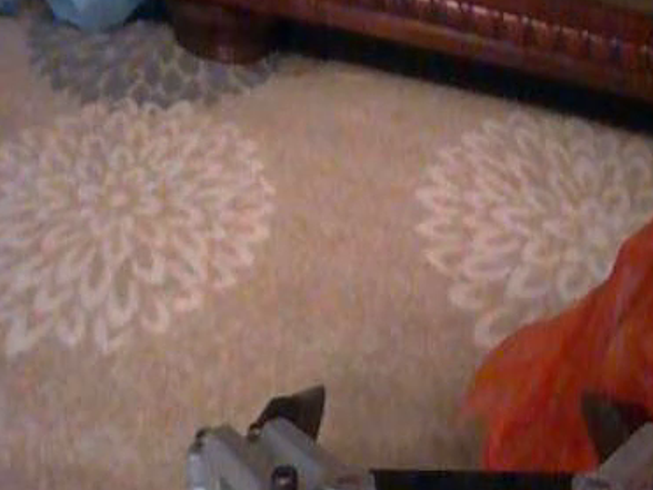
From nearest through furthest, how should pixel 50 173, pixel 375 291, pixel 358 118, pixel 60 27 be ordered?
pixel 375 291 < pixel 50 173 < pixel 358 118 < pixel 60 27

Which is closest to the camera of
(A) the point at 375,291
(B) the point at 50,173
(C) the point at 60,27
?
(A) the point at 375,291

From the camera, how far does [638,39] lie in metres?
0.692

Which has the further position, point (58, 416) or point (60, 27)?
point (60, 27)

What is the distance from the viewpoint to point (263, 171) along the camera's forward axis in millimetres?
717

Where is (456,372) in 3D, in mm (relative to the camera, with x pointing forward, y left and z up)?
(538, -125, -91)

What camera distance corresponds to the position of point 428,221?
2.211ft

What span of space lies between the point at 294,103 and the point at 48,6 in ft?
1.303

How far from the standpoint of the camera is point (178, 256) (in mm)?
622

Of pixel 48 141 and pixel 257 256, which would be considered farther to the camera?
pixel 48 141

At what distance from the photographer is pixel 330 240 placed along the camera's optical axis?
647 mm

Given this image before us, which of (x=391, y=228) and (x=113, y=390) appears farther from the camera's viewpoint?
(x=391, y=228)

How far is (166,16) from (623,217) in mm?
718

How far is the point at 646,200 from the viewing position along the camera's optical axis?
0.718 metres

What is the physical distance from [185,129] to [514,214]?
0.422 m

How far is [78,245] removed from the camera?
0.623 m

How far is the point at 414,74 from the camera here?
2.900 feet

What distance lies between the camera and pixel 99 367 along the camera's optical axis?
21.04 inches

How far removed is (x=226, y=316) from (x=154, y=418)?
10.0 cm

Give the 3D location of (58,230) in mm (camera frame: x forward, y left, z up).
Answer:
(637, 266, 12)

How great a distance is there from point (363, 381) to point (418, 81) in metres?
0.458

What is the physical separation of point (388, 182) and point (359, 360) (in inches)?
8.83

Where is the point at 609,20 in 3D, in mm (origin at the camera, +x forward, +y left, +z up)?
(693, -370, 221)
